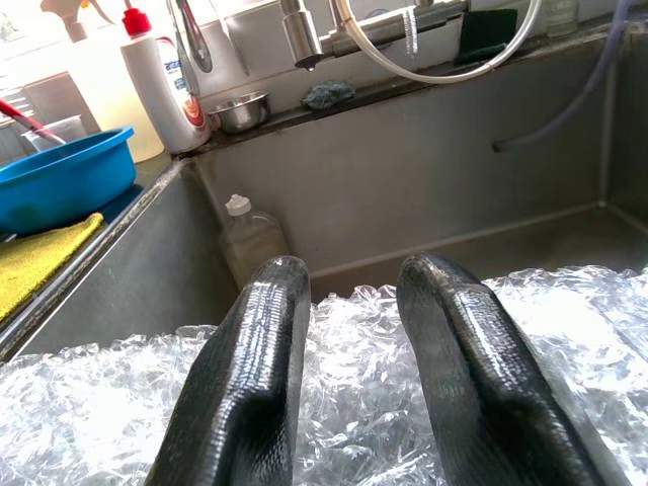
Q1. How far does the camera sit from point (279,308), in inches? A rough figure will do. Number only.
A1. 3

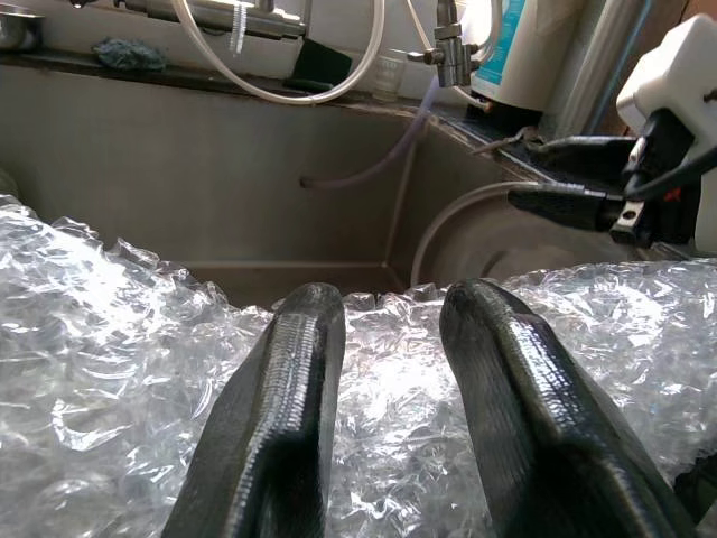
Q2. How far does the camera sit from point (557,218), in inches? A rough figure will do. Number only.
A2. 11

